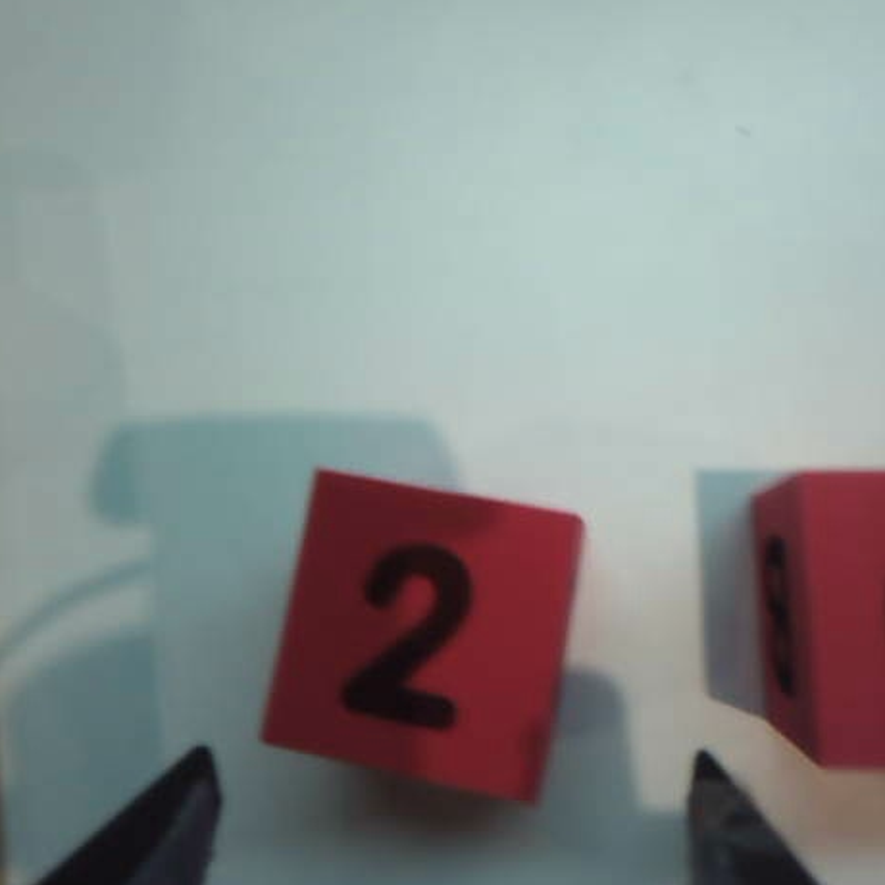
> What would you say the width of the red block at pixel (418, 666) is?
About 5.0 centimetres
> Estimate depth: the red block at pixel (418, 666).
About 15.8 centimetres
